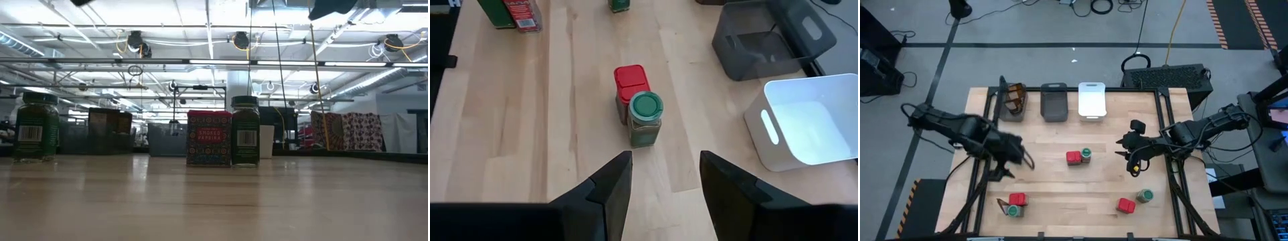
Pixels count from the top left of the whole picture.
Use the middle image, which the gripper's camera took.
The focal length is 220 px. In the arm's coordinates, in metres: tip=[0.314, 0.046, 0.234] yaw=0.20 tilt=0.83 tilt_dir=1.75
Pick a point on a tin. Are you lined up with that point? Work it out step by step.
Tin: at (630, 84)
Where the gripper would land if lowered vertically: (647, 206)
Error right in the picture ≈ -0.029 m
Error up in the picture ≈ 0.160 m
Picture right, in the arm's axes = (cos(yaw), sin(yaw)) = (cos(0.20), sin(0.20)) = (0.980, 0.199)
Picture up, in the arm's axes = (-sin(yaw), cos(yaw)) = (-0.199, 0.980)
Move = error right · picture right + error up · picture up = -0.029 · (0.980, 0.199) + 0.160 · (-0.199, 0.980) = (-0.060, 0.151) m
Goal = tip + move = (0.314, 0.046) + (-0.060, 0.151) = (0.254, 0.197) m
Length of the move = √((-0.060)² + 0.151²) = 0.162 m
Lined up (within 0.02 m)? 0.162 ≥ 0.02, so no
